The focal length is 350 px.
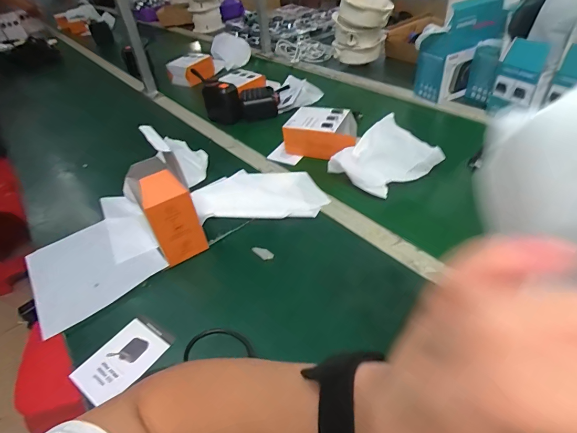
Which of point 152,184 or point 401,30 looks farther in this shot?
point 401,30

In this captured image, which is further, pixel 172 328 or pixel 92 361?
pixel 172 328

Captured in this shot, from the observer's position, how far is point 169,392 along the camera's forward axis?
0.864 ft

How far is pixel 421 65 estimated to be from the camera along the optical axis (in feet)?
2.733

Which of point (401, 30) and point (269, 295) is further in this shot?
point (401, 30)

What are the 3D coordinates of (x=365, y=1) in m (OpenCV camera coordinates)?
(0.216, -0.610, 0.985)

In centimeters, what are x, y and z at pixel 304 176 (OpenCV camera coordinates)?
(2.8, -7.4, 63.6)

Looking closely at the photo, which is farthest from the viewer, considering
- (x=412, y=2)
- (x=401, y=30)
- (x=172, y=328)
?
(x=412, y=2)

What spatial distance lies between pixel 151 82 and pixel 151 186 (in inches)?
29.23

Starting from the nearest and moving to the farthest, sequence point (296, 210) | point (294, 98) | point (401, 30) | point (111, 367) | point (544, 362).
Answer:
point (544, 362), point (111, 367), point (296, 210), point (294, 98), point (401, 30)

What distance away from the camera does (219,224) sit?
0.556m

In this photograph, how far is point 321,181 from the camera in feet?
2.166

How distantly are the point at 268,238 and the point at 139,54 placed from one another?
75.3 centimetres

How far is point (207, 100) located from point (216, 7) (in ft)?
3.495

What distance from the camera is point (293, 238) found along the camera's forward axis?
0.567m

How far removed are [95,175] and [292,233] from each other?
0.645 metres

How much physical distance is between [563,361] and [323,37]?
1.416 m

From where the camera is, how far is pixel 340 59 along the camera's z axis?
107.4 cm

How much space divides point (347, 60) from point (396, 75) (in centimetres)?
19.0

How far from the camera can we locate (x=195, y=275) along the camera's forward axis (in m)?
0.520

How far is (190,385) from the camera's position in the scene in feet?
0.840

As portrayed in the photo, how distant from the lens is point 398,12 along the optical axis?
203.5cm

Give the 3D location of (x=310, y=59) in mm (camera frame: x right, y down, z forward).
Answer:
(72, -525, 1156)
